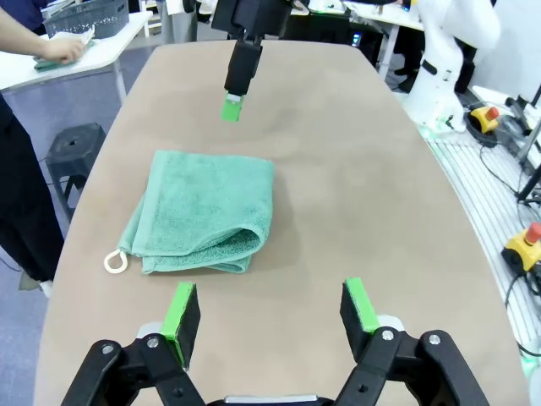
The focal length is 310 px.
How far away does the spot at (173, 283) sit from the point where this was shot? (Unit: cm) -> Roughly 33.3 centimetres.
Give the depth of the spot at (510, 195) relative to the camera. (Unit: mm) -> Roughly 662 millimetres.
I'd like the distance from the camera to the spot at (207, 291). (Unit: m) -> Roughly 0.330 metres.
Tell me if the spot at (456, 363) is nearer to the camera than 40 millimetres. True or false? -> False.
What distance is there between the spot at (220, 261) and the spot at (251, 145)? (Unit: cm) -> Roughly 22.5 centimetres.
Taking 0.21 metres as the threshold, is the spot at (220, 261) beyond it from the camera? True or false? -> True.
